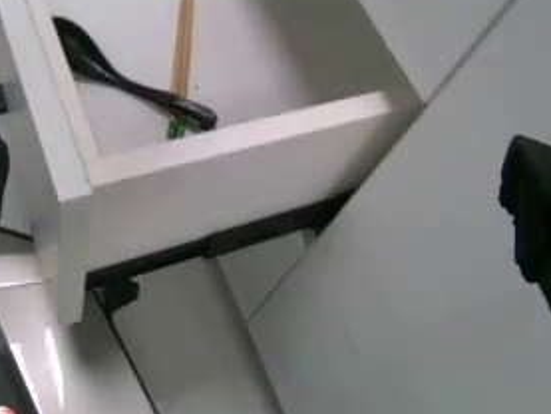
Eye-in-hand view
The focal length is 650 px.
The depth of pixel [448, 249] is 41.1 cm.
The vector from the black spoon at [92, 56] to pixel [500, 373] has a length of 40.3 cm.
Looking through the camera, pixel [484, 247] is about 38.3 cm away.
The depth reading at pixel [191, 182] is 40.9 cm.
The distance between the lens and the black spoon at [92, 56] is 55.2 cm.
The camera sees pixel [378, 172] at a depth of 45.5 cm.
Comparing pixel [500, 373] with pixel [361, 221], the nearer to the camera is pixel [500, 373].
